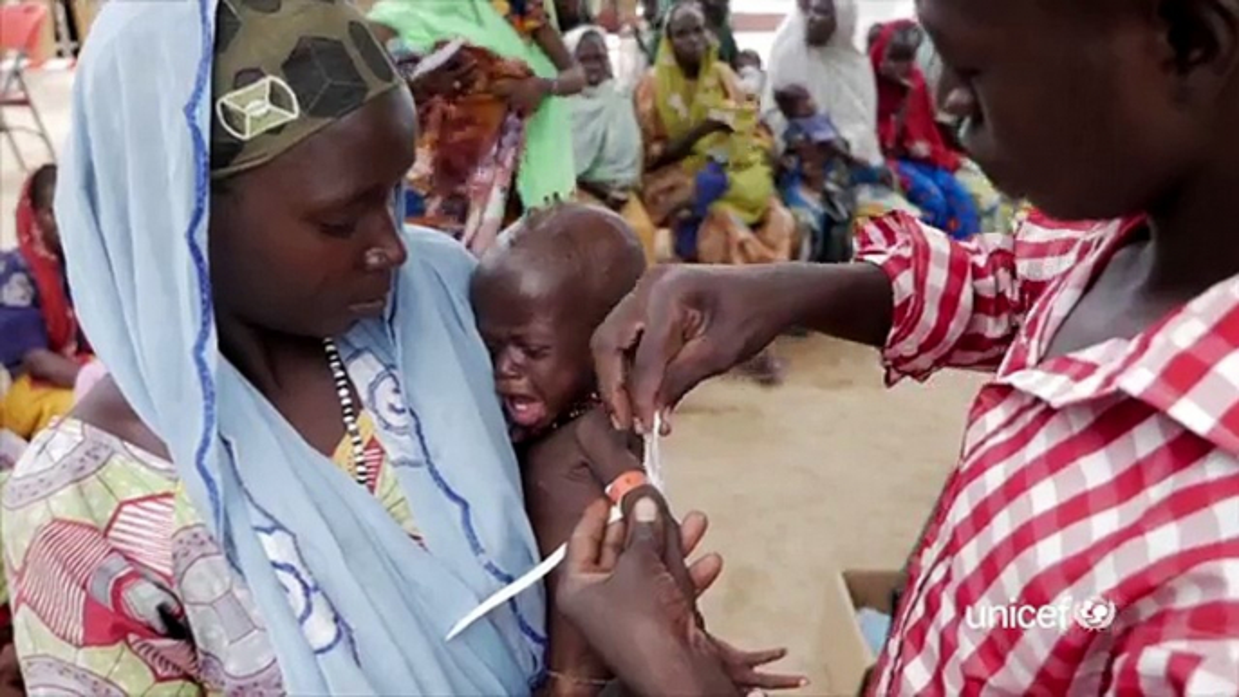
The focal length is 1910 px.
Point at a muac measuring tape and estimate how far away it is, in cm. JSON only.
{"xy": [562, 551], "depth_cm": 138.8}
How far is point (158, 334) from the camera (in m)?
1.420
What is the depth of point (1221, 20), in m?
1.049
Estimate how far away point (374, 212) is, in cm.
149.5
